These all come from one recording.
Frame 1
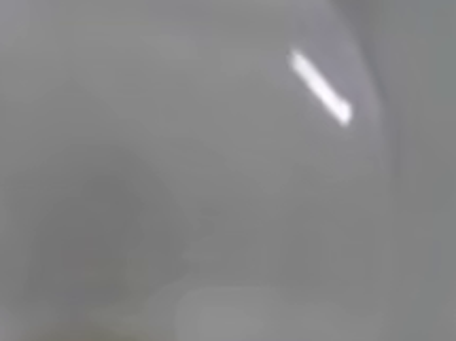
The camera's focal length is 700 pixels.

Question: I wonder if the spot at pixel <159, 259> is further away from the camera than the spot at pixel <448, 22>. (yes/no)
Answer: No

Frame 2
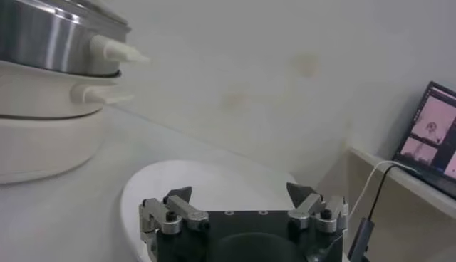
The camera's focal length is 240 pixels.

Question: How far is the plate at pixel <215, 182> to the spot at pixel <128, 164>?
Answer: 0.164 m

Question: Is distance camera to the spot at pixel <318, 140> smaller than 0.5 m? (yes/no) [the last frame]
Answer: No

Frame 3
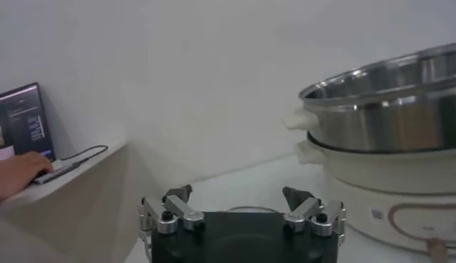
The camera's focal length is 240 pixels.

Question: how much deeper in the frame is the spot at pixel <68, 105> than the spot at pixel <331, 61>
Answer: 0.103 m

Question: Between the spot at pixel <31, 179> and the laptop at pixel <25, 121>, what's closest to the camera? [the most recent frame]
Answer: The spot at pixel <31, 179>

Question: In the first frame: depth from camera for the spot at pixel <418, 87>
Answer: 0.395 m

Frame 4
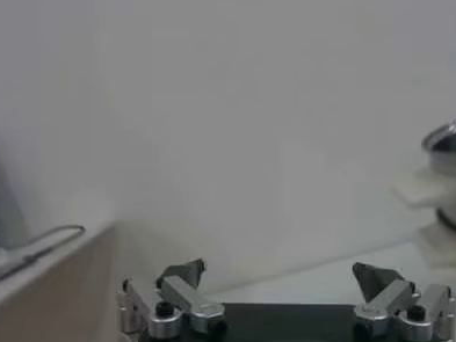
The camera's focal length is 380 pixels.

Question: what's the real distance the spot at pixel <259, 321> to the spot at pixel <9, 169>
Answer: 0.774 m

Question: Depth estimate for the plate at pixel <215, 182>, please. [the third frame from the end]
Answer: 0.465 m

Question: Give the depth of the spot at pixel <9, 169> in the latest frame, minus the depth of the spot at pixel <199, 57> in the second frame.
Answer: 0.143 m

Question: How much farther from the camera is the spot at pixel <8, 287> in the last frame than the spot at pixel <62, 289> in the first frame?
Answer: 0.192 m

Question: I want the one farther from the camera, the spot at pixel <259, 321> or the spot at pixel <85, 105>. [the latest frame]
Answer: The spot at pixel <85, 105>

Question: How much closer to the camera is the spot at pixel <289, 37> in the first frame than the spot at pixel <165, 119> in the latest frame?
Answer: 0.371 m

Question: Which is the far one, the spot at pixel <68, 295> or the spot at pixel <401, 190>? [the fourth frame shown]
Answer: The spot at pixel <68, 295>

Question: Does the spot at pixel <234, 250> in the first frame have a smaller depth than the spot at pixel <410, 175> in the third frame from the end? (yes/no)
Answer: Yes

